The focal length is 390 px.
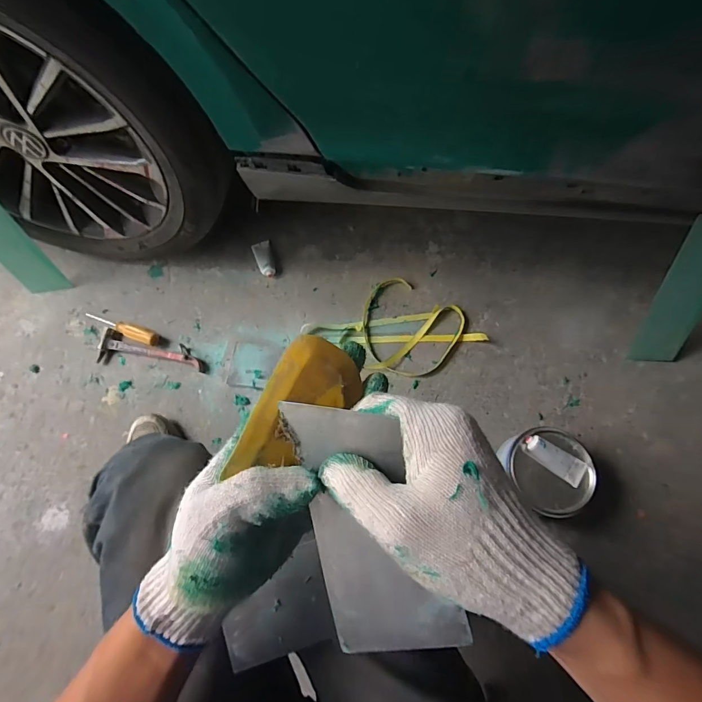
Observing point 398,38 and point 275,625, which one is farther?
point 398,38

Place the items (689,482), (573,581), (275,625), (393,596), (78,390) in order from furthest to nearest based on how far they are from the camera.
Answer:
(78,390)
(689,482)
(275,625)
(393,596)
(573,581)

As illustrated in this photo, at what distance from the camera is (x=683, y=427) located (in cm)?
76.8

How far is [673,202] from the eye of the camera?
625 millimetres

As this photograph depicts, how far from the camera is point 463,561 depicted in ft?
0.55

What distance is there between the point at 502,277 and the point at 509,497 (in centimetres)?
81.1

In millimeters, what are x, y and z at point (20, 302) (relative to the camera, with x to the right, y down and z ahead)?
(-757, -112, 908)

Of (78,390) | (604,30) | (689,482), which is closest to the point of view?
(604,30)

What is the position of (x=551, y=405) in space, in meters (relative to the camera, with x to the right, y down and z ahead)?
(0.409, 0.111, 0.797)

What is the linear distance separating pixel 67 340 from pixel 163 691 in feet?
2.83

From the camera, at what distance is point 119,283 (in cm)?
92.6

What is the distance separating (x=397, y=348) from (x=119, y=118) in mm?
612

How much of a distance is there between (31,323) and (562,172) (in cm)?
110.4

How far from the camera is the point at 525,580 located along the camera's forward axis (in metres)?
0.17

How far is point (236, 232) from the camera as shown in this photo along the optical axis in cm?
94.8

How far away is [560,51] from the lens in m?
0.43

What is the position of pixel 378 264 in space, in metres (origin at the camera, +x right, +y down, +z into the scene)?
(0.065, -0.205, 0.926)

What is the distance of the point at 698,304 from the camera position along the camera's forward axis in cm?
72.4

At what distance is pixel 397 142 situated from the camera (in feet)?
1.90

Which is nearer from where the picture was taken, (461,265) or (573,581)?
(573,581)

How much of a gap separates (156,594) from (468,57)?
0.60 metres

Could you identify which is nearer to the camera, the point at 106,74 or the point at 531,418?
the point at 106,74

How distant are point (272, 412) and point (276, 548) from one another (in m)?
0.09
